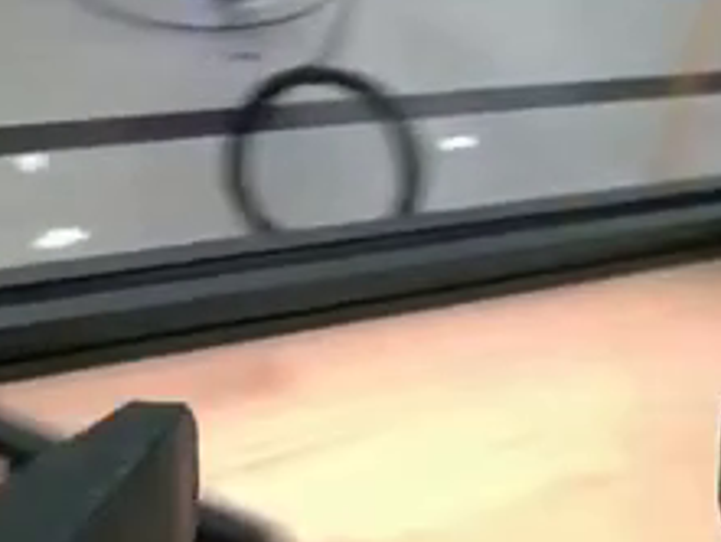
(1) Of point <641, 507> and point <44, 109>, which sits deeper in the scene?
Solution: Point <44, 109>
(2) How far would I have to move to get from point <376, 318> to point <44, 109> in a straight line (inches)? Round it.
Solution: About 58 in
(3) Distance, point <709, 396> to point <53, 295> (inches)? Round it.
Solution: About 7 in
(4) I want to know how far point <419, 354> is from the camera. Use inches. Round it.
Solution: About 11 in
